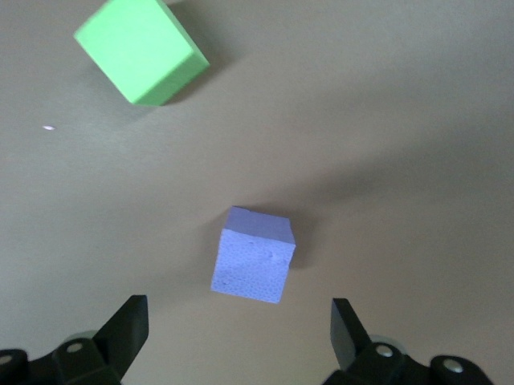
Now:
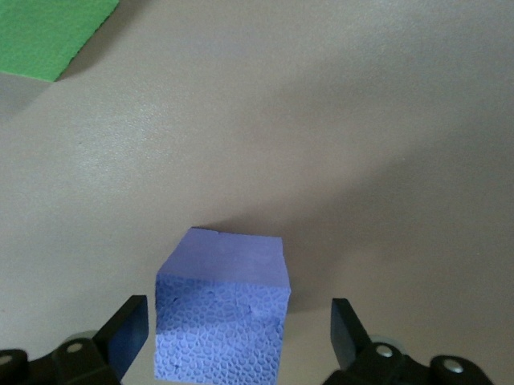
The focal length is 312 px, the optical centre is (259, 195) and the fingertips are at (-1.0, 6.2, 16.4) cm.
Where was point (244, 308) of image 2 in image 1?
[268, 253]
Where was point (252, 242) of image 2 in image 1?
[271, 219]
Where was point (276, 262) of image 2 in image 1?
[286, 231]
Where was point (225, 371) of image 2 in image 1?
[252, 289]
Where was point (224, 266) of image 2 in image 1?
[258, 229]
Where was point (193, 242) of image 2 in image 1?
[237, 215]
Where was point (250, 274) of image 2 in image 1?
[272, 235]
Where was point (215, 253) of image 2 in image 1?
[251, 222]
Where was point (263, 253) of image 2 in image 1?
[278, 225]
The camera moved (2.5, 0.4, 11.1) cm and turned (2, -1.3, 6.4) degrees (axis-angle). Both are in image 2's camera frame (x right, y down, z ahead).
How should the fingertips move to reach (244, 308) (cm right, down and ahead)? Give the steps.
Same point in image 1: (268, 253)
Lens distortion: small
Without the rotation = (268, 253) rotated by (-2, 1.3, -6.4) degrees = (282, 263)
Parallax in y = 263 - 308 = -45 px
Pixels from centre = 263 - 195 = 68 px
Depth = (focal length * move down - pixels from centre * move ahead) / parallax = (312 * 0.4 - 68 * 11.1) / (-45) = (124.8 - 754.8) / (-45) = -630 / (-45) = 14.0 cm
Right of the camera = (x - centre x) * depth / focal length = (244 - 259) * 14.0 / 312 = -0.7 cm
Down from the camera = (y - centre y) * depth / focal length = (308 - 195) * 14.0 / 312 = 5.1 cm
From the fingertips = (right, down, depth) - fingertips = (-0.7, 5.1, 14.0) - (-1.0, 6.2, 16.4) = (0.3, -1.1, -2.4) cm
Between the fingers? maybe
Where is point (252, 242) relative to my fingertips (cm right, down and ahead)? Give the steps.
Same point in image 1: (271, 219)
Lens distortion: small
Without the rotation = (271, 219) rotated by (-2, 1.3, -6.4) degrees = (281, 228)
Parallax in x = 281 - 252 = 29 px
Pixels from centre = 281 - 259 = 22 px
Depth = (focal length * move right - pixels from centre * move ahead) / parallax = (312 * 2.5 - 22 * 11.1) / 29 = (780 - 244.2) / 29 = 535.8 / 29 = 18.5 cm
Right of the camera = (x - centre x) * depth / focal length = (252 - 259) * 18.5 / 312 = -0.4 cm
Down from the camera = (y - centre y) * depth / focal length = (242 - 195) * 18.5 / 312 = 2.8 cm
From the fingertips = (right, down, depth) - fingertips = (-0.4, 2.8, 18.5) - (-1.0, 6.2, 16.4) = (0.6, -3.4, 2.1) cm
Between the fingers? no
